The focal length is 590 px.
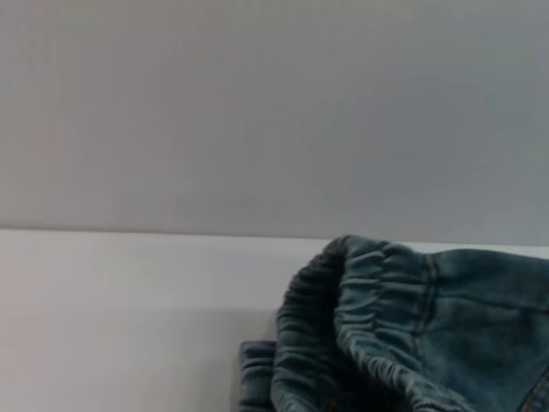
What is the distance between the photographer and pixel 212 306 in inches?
11.75

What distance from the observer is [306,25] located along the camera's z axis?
0.270 metres

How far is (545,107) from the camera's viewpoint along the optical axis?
0.315 metres

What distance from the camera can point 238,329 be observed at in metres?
0.289

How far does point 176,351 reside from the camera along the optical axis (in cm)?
27.3

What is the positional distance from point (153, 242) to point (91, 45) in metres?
0.113

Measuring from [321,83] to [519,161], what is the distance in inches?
5.13

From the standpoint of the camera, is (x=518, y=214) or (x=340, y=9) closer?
(x=340, y=9)

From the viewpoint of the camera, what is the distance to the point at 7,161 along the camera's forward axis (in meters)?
0.309

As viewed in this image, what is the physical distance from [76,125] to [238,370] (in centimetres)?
14.4

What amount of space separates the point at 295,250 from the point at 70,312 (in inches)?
5.04

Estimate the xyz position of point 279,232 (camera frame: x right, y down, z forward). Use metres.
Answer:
(0.003, 0.016, 0.354)

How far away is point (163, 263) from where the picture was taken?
12.57 inches

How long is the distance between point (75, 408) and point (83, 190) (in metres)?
0.124

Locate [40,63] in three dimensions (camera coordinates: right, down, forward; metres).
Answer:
(-0.107, -0.065, 0.274)

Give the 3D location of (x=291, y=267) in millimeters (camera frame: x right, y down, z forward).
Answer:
(10, 34, 332)

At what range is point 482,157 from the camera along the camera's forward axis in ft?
1.096

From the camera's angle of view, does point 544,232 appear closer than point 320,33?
No

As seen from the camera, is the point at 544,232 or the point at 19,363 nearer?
the point at 19,363

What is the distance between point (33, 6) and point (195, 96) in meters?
0.079

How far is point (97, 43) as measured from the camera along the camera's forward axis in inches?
10.58
